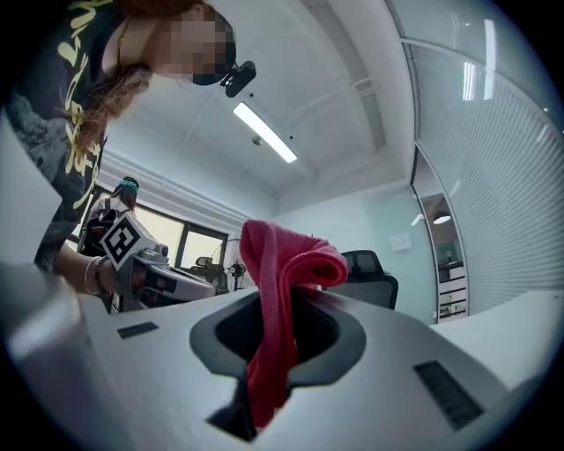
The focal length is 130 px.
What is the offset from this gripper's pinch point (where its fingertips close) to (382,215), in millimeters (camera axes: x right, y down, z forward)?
(1638, -172, 1756)

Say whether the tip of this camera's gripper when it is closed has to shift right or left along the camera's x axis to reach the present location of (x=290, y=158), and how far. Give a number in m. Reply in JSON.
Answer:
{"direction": "right", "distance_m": 0.138}

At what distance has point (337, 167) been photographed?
2834mm

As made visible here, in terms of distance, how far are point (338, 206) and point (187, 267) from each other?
122.65 inches

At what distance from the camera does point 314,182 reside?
314.9 cm

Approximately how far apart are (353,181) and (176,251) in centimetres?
365.6

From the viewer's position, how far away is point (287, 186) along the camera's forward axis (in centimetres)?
360.6

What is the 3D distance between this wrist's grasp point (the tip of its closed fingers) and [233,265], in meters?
1.667

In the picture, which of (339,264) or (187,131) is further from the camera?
(187,131)

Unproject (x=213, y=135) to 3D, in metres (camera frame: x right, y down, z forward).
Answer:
(-1.339, -1.701, 2.137)

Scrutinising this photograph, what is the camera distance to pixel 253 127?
160.7 cm

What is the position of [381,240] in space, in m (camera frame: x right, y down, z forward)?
(1.529, 0.284, 1.779)

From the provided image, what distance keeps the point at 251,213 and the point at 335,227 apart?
1.892 meters

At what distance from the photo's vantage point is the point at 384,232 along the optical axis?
5.830 ft

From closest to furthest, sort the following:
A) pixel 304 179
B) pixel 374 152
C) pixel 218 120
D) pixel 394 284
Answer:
1. pixel 394 284
2. pixel 218 120
3. pixel 374 152
4. pixel 304 179

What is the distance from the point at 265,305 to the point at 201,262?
7.992 ft

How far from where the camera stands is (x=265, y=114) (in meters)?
1.846

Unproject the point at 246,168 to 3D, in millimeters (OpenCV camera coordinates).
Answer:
(-863, -1284, 2967)

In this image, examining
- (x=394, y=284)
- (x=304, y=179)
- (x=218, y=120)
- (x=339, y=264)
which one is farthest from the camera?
(x=304, y=179)

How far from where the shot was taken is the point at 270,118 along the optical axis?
1918 millimetres

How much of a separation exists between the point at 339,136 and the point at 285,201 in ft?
6.703

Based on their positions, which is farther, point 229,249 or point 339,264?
point 229,249

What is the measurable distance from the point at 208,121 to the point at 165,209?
5.757 feet

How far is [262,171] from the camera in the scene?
3074mm

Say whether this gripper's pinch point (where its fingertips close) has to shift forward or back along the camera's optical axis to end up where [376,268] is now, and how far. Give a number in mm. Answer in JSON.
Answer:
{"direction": "forward", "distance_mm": 612}

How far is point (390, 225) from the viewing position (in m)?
1.734

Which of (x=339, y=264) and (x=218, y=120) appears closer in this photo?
(x=339, y=264)
